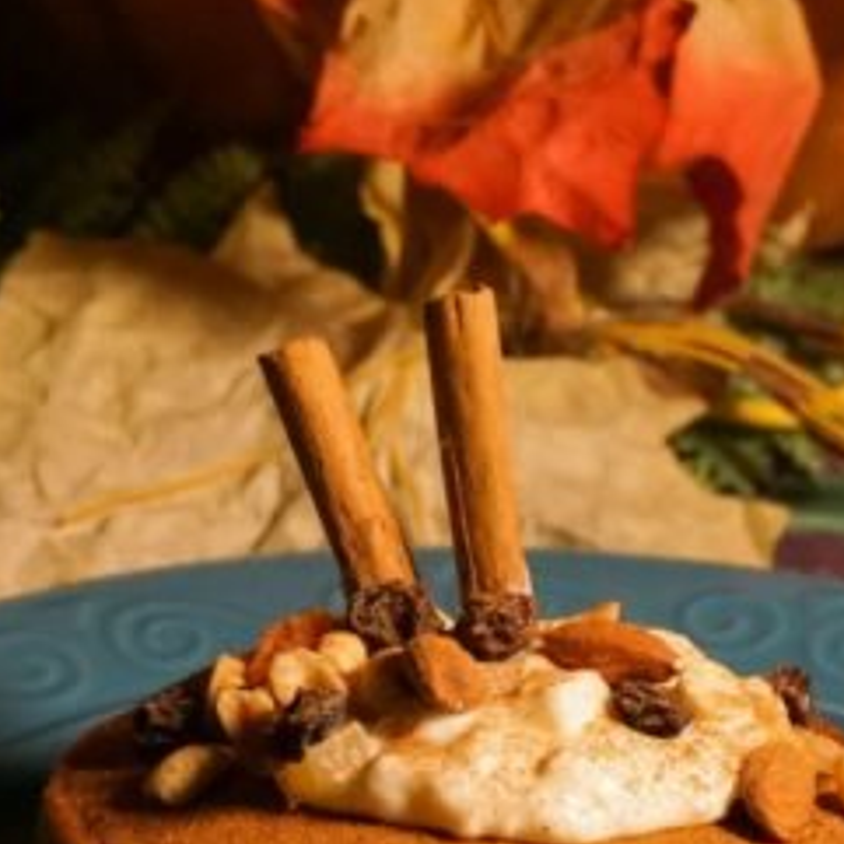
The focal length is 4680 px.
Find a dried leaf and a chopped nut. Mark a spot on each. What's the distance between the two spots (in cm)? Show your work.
Dried leaf: at (183, 443), depth ≈ 88.4 cm
Chopped nut: at (611, 649), depth ≈ 69.8 cm
Offset across the image ≈ 8.6 cm
Depth offset = 88.4 − 69.8 = 18.6 cm
Total distance = √(offset across the image² + depth offset²) = √(8.6² + 18.6²) = 20.5 cm
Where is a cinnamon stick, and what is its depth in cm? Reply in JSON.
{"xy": [478, 471], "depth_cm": 73.2}
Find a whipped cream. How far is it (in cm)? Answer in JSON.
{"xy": [548, 758], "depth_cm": 67.3}
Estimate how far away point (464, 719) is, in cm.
68.0
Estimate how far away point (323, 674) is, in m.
0.697
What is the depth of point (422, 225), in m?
0.932
